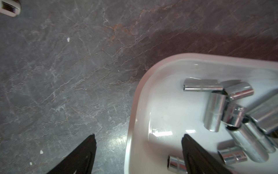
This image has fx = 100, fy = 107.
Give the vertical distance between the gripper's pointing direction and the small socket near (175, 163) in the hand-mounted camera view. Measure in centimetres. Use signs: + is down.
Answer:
9.0
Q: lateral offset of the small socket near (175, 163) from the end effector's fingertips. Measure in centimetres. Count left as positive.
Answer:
-6.1
